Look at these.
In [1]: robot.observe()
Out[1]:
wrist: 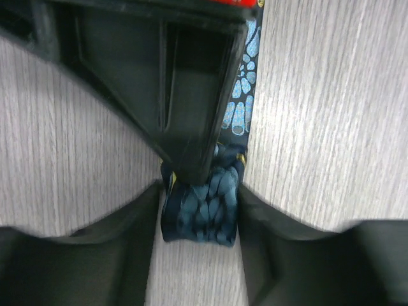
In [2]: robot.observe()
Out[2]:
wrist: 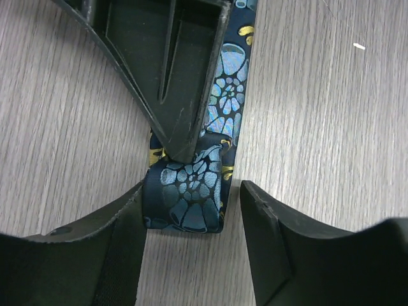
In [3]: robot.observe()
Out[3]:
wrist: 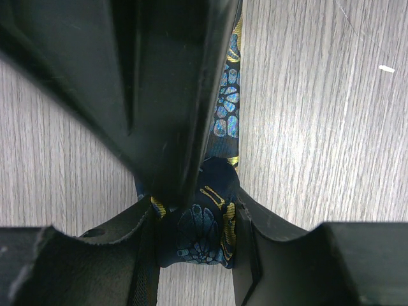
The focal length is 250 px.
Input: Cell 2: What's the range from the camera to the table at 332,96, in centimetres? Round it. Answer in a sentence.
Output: The estimated depth of the table at 332,96 from the camera is 17cm.
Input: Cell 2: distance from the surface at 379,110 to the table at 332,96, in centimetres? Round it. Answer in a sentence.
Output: The vector from the surface at 379,110 to the table at 332,96 has a length of 3cm.
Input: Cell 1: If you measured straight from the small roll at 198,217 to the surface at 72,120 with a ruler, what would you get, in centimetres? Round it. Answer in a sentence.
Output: In the real scene, the small roll at 198,217 and the surface at 72,120 are separated by 9cm, point to point.
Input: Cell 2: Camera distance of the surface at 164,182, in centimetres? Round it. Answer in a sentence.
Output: The distance between the lens and the surface at 164,182 is 12cm.
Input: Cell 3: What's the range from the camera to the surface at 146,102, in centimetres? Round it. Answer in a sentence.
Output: Measured from the camera, the surface at 146,102 is 7cm away.
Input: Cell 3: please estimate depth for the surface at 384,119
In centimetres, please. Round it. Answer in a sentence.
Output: Relative to the camera, the surface at 384,119 sits at a depth of 14cm.
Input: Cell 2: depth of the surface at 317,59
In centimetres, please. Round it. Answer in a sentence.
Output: Looking through the camera, the surface at 317,59 is about 17cm away.
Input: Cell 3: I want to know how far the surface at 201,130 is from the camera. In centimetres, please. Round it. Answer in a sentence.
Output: The z-distance from the camera to the surface at 201,130 is 7cm.
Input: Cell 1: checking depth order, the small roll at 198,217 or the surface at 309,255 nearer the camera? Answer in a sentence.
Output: From the camera's viewpoint, the closer of the small roll at 198,217 and the surface at 309,255 is the surface at 309,255.
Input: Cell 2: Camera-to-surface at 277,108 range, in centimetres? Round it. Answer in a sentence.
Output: Relative to the camera, the surface at 277,108 sits at a depth of 16cm.
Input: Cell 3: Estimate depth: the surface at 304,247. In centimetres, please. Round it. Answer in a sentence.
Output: The surface at 304,247 has a depth from the camera of 4cm.
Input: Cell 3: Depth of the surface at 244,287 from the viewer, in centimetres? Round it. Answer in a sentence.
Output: The surface at 244,287 sits 9cm from the camera.
